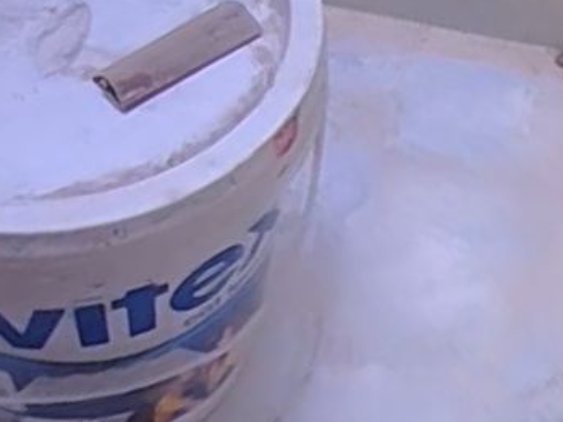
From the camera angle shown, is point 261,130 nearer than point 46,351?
Yes

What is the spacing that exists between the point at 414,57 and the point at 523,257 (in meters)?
0.260

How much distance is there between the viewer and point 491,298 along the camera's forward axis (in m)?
0.865

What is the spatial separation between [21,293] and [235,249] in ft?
0.417

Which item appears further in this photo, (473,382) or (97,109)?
(473,382)

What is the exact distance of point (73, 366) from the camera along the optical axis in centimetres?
59.5

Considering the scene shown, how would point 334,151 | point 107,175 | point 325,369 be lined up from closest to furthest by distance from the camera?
point 107,175
point 325,369
point 334,151

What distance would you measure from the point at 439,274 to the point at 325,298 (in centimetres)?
10.8

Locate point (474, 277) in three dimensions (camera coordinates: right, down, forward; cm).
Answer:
(17.6, 6.0, 87.3)

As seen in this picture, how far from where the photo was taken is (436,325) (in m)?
0.847

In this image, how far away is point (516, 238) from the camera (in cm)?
90.4

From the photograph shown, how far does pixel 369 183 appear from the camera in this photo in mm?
908

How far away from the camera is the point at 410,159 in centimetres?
93.9

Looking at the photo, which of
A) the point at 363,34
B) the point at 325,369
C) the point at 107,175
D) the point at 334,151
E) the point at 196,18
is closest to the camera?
the point at 107,175

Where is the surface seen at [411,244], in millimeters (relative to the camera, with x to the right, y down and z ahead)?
(120, 31, 881)

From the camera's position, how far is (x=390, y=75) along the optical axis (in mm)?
1004

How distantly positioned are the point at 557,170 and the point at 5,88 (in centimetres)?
60.5

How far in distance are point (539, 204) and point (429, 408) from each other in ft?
0.803

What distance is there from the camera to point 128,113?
513 millimetres

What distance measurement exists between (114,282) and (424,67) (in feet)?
1.960

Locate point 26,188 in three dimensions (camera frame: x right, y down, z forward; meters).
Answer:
(-0.125, -0.012, 0.481)

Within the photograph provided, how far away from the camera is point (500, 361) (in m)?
0.831

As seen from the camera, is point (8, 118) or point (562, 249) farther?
point (562, 249)
